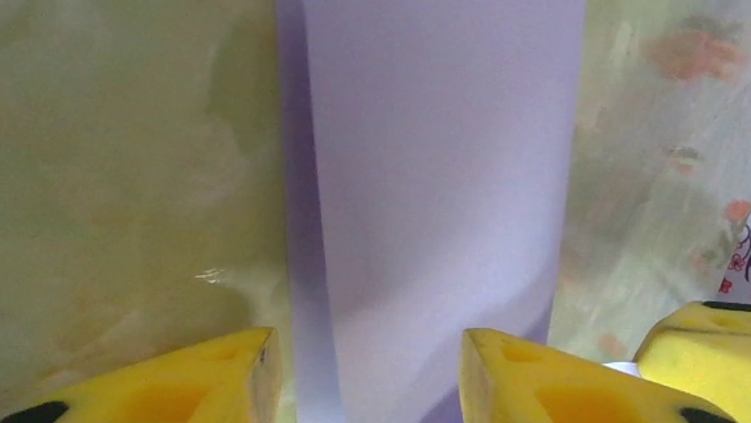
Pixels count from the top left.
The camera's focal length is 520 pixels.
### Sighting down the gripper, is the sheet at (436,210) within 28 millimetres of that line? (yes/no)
yes

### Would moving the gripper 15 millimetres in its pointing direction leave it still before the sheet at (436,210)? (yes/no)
yes

